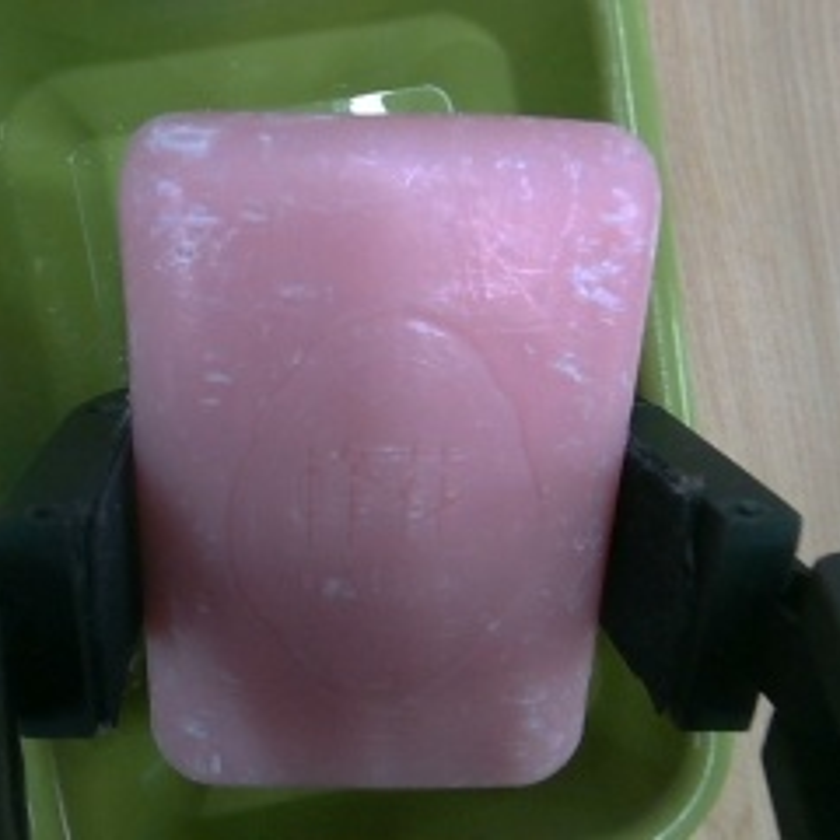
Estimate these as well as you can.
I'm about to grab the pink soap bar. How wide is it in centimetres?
approximately 4.3cm
